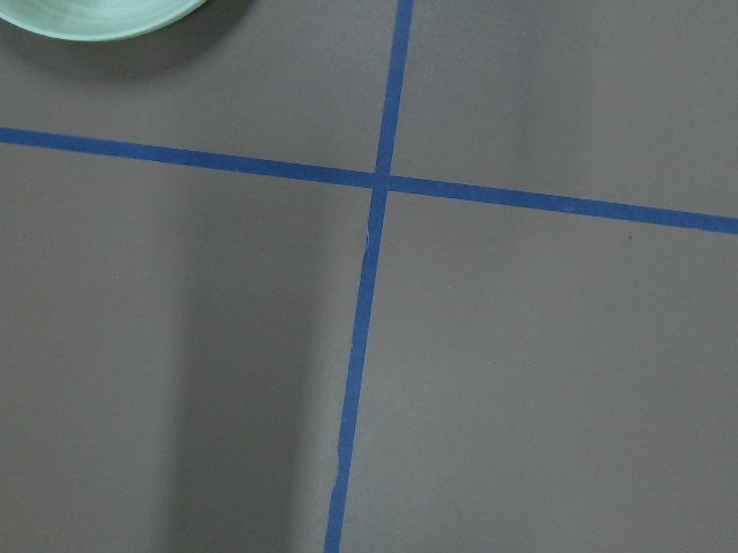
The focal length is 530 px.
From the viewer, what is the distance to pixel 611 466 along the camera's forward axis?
35.2 centimetres

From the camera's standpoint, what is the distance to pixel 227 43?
34.8 cm

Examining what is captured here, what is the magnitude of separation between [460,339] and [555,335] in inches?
2.43

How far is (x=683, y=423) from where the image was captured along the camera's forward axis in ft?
1.143

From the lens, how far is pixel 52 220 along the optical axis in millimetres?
358

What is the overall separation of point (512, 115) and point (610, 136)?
0.211 ft

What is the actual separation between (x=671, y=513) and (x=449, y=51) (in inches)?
13.30

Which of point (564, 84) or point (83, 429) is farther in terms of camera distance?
point (83, 429)

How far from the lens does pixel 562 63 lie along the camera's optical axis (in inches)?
13.43

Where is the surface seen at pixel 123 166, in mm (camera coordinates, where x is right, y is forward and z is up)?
(-164, 355, 72)

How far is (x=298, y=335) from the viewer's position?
0.356 metres

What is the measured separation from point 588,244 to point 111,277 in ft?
1.041

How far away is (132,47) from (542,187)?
285mm

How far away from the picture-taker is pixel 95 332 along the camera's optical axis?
36.1cm

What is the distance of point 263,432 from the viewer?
0.359 m

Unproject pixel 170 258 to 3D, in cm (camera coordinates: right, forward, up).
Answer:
(-13.3, 35.6, 1.1)

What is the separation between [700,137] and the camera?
1.115 ft

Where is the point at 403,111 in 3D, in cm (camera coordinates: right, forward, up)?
(2.2, 34.6, 10.7)

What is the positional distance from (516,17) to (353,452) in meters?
0.304
